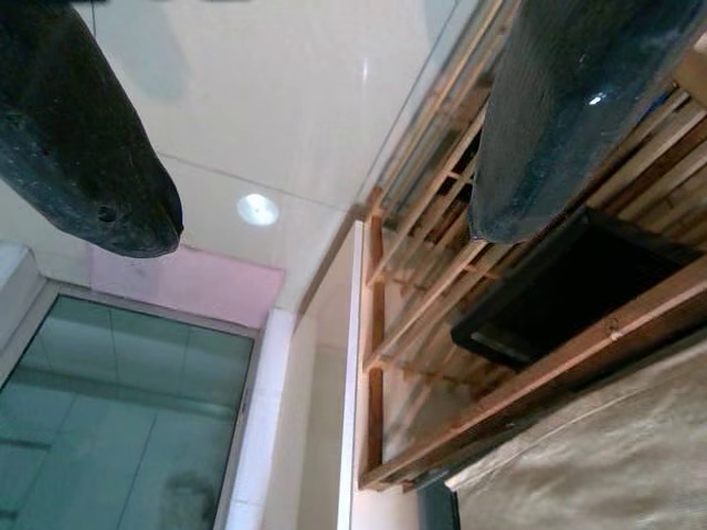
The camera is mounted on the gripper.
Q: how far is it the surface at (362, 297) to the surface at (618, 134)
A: 0.782m
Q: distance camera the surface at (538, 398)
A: 0.379m
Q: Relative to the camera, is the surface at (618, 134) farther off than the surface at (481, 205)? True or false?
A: false
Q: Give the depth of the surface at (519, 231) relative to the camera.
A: 0.082m
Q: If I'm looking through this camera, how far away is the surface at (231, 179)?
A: 0.959m
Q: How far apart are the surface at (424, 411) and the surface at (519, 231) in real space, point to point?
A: 0.696m
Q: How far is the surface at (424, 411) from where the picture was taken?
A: 0.732m
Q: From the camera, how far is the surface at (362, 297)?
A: 0.838m
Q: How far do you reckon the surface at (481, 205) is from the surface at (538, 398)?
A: 0.338m
